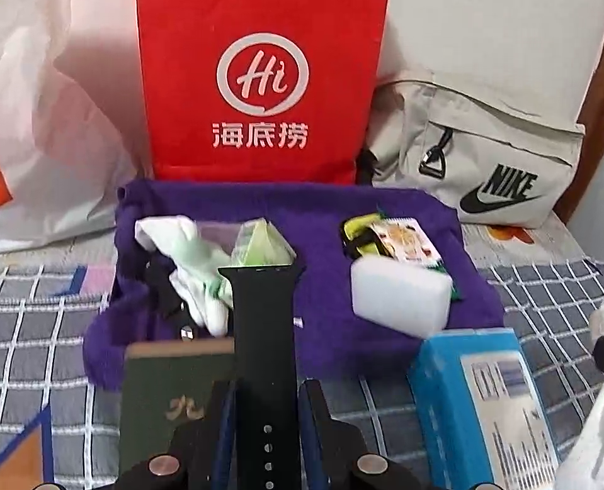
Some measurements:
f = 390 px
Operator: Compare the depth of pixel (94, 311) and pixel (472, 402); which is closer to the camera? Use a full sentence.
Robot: In the comparison between pixel (94, 311) and pixel (472, 402), the closer to the camera is pixel (472, 402).
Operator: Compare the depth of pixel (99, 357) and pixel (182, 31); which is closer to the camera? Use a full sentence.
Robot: In the comparison between pixel (99, 357) and pixel (182, 31), the closer to the camera is pixel (99, 357).
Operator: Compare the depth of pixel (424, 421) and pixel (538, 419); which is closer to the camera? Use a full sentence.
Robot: In the comparison between pixel (424, 421) and pixel (538, 419), the closer to the camera is pixel (538, 419).
